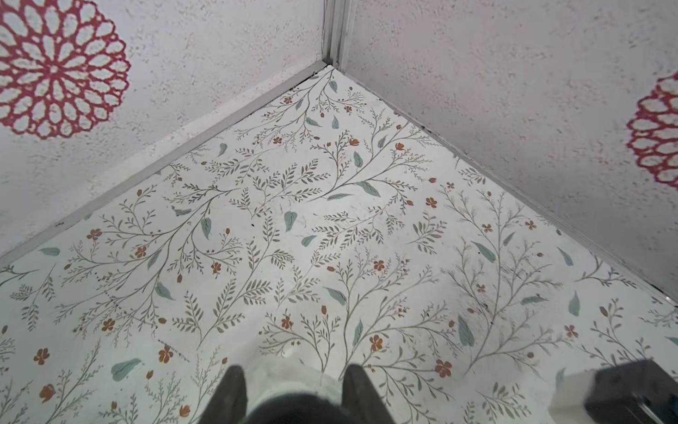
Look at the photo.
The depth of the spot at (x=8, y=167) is 0.324 m.
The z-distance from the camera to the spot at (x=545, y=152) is 0.491 m.
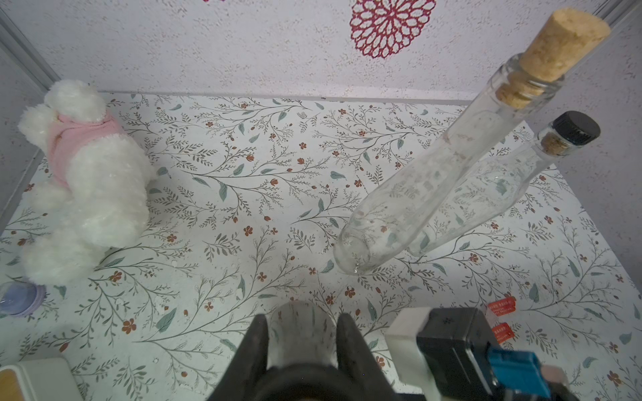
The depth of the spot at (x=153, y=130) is 0.472 m.
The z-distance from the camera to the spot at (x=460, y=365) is 0.110 m.
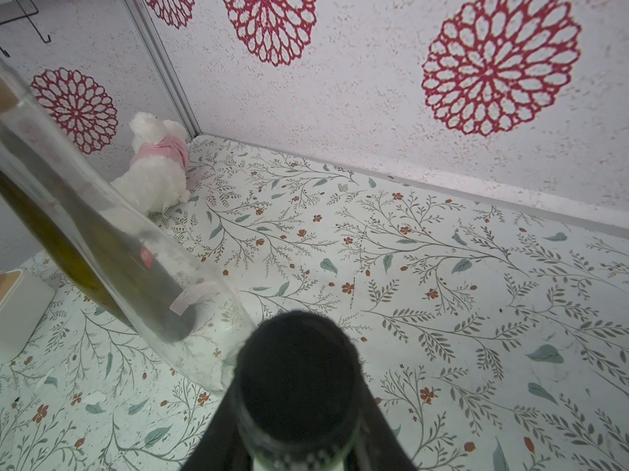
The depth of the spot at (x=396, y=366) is 0.312 m.
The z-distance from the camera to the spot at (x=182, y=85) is 0.725 m.
